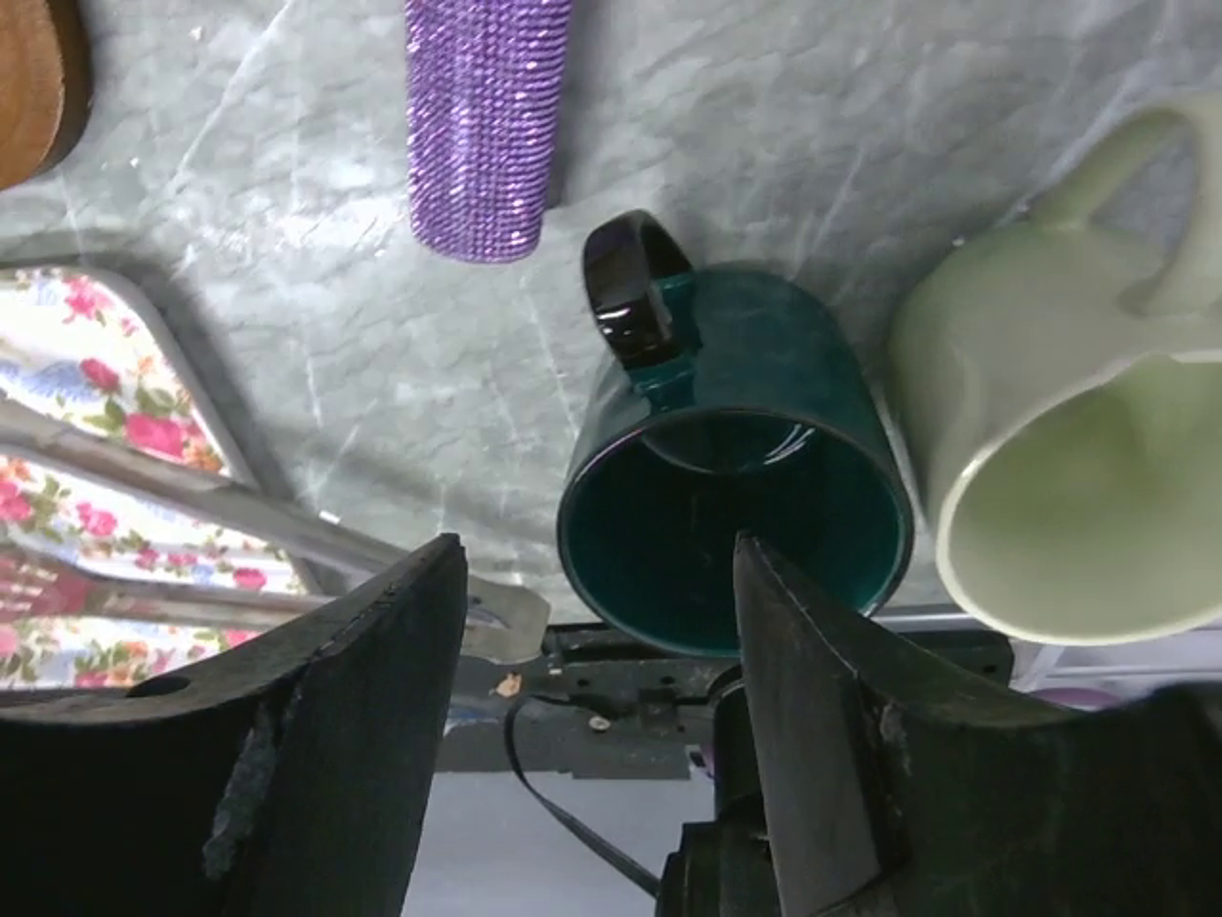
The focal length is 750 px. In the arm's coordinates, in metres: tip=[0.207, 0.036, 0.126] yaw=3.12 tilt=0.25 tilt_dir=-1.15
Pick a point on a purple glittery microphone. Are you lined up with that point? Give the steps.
Purple glittery microphone: pixel (485, 58)
Spot straight below the gripper: (617, 458)
Error right in the picture: about -0.036 m
Error up in the picture: about 0.073 m
Picture right, in the arm's axes = (cos(yaw), sin(yaw)) = (cos(3.12), sin(3.12)) = (-1.000, 0.022)
Picture up, in the arm's axes = (-sin(yaw), cos(yaw)) = (-0.022, -1.000)
Move = error right * picture right + error up * picture up = -0.036 * (-1.000, 0.022) + 0.073 * (-0.022, -1.000) = (0.034, -0.074) m
Target = tip + move = (0.207, 0.036) + (0.034, -0.074) = (0.241, -0.038) m
Length of the move = sqrt(0.034^2 + (-0.074)^2) = 0.081 m
Lined up (within 0.02 m)? 0.081 >= 0.02, so no
